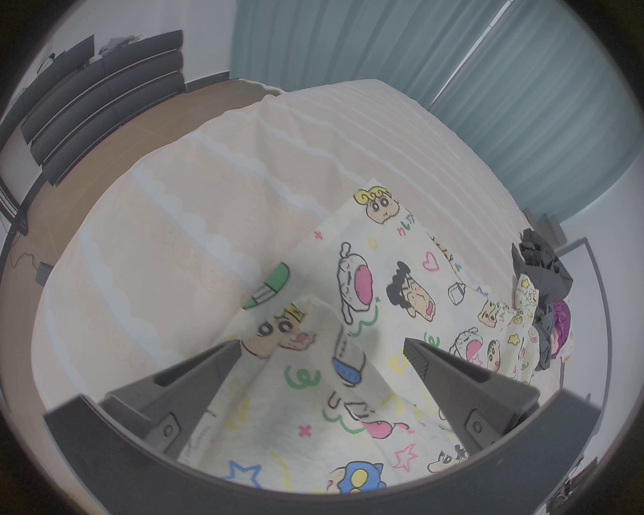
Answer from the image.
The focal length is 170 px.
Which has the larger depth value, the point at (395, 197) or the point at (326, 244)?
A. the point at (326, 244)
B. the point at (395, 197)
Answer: B
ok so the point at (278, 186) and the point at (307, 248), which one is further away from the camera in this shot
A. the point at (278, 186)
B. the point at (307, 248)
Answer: A
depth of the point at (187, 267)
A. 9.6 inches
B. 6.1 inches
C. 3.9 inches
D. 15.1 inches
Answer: C
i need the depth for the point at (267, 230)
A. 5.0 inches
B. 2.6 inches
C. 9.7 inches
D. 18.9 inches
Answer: A
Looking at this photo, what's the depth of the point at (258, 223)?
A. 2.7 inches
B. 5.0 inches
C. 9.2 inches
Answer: B
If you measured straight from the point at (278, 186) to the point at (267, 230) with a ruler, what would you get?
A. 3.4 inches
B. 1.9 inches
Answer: B
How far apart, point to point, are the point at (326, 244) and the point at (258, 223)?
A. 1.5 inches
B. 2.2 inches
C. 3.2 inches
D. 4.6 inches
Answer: B
